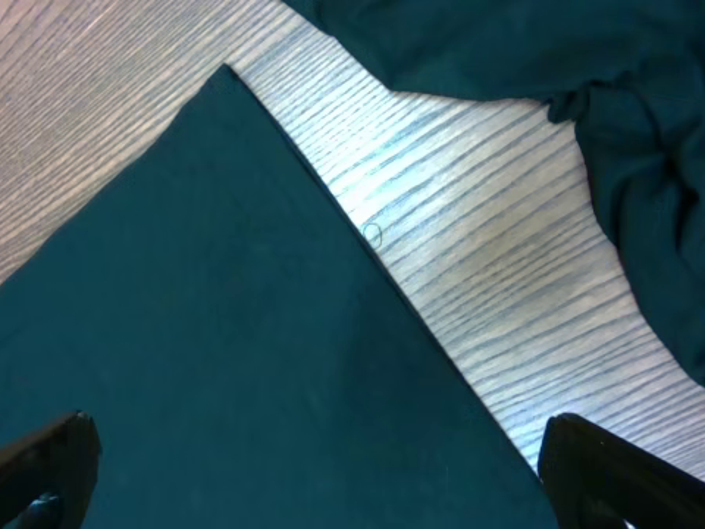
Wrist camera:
Tell me the distance from the viewpoint to pixel (x=461, y=371). In mm, please.
=> 285 mm
Range to pixel (x=376, y=260) in mm?
=> 283 mm
From where this photo was taken, how far away is pixel (x=522, y=476) in mm?
=> 285 mm
